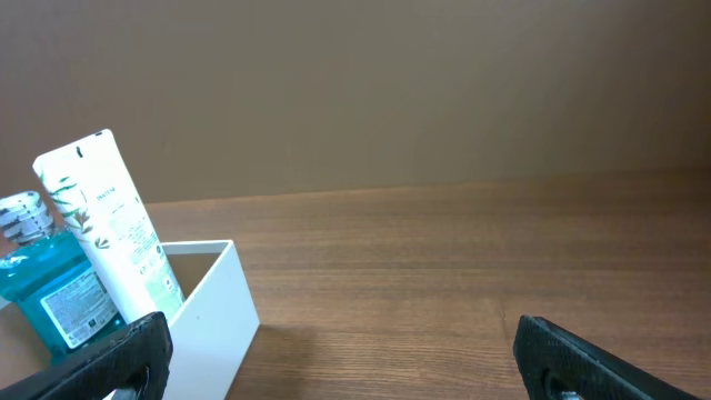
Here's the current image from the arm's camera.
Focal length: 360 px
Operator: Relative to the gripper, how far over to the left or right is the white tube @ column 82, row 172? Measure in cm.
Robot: 19.2 left
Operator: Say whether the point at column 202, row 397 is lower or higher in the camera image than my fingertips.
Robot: lower
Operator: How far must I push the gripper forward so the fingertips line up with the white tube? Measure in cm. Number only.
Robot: 16.4
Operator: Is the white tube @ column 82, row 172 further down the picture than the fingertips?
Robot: no
